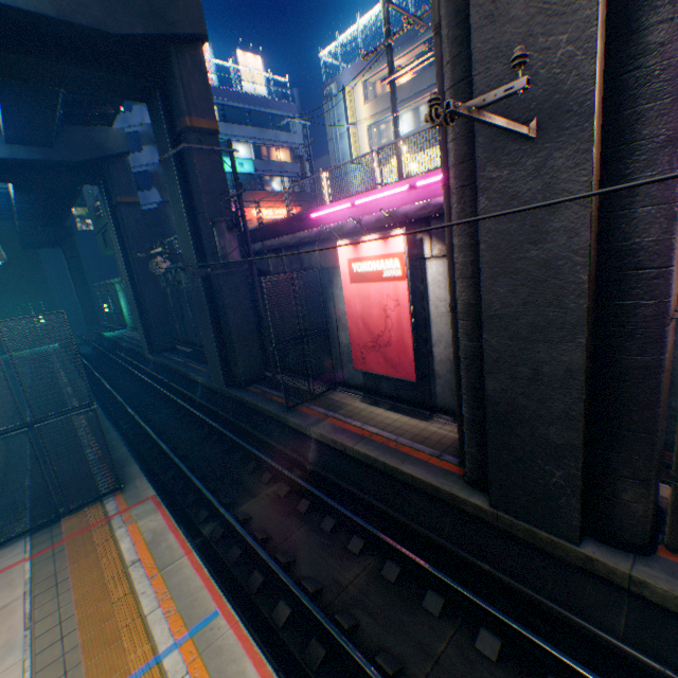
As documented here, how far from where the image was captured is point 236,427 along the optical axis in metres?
15.0

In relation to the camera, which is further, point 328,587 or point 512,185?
point 328,587

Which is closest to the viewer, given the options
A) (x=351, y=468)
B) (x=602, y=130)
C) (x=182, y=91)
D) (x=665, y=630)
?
(x=602, y=130)

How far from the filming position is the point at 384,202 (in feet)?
34.2

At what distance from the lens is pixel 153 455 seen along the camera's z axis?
13.0 metres

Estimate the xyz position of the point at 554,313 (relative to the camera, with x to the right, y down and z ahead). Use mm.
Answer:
(3209, -386, 5047)

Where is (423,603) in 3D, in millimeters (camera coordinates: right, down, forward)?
(1564, 4910, 6297)

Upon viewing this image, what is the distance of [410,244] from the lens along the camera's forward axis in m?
9.67

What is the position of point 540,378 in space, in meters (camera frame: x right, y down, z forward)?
(3.23, 0.64, 5.43)

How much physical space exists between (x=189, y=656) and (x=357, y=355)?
832 cm

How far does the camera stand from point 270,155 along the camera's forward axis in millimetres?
36062

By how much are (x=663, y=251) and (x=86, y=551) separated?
1130 centimetres

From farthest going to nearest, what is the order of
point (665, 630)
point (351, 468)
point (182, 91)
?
point (182, 91) → point (351, 468) → point (665, 630)

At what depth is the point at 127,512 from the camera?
8148 millimetres

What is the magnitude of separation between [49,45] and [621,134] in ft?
52.7

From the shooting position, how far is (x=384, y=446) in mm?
9375

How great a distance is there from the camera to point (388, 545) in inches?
293

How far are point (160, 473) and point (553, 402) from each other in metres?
12.2

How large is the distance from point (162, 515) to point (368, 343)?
7164mm

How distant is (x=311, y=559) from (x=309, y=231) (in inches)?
401

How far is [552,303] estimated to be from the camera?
16.5 feet

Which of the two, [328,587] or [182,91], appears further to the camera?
[182,91]

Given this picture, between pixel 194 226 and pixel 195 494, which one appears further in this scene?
pixel 194 226
